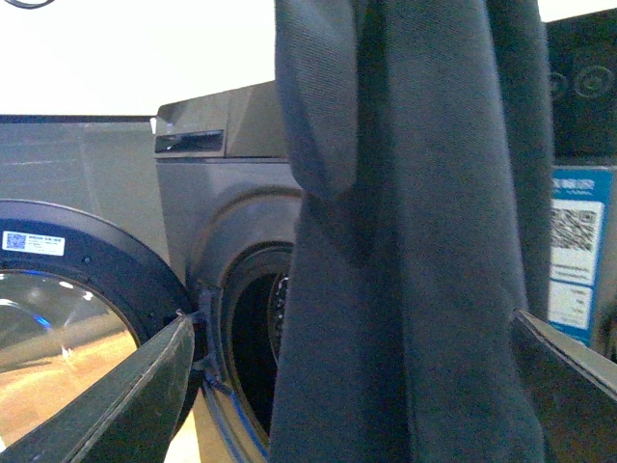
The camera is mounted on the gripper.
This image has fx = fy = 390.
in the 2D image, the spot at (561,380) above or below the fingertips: below
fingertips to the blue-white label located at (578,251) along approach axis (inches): 5
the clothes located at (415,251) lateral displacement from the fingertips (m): 0.04 right
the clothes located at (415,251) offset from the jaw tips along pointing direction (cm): 6
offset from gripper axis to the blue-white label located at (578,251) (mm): 157 right, 55 down
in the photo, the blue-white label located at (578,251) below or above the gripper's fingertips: above
